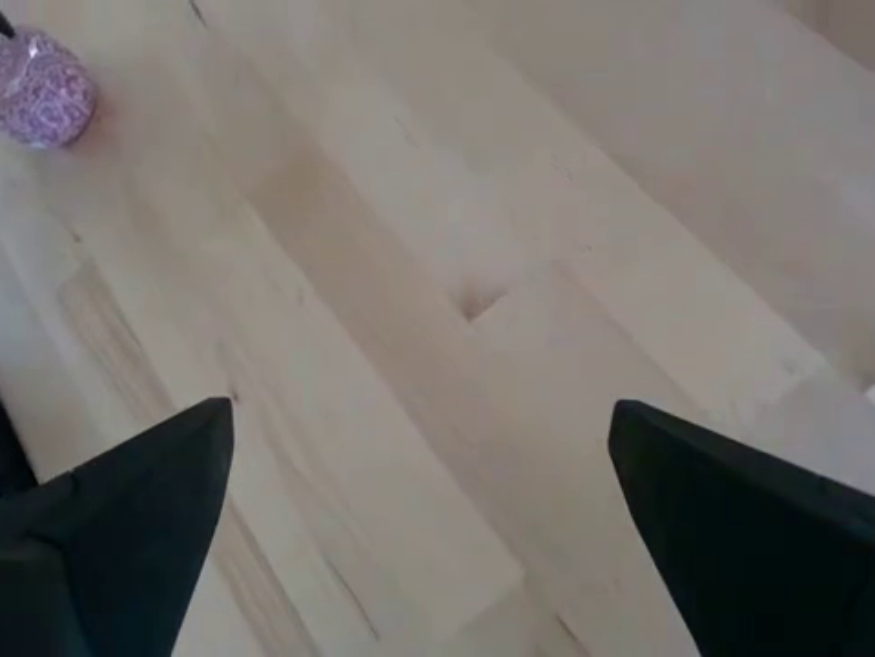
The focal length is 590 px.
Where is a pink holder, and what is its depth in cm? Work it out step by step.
Pixel: (33, 90)
Edges: (7, 134), (61, 45)
Size in pixels = √((61 − 7)² + (134 − 45)²) = 104 px
Actual size ≈ 5.9 cm
Distance from the camera = focal length × actual size ÷ size in pixels = 590 × 5.9 ÷ 104 = 33.5 cm
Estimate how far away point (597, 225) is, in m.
0.258
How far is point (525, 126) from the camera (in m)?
0.277
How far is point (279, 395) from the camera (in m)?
0.288
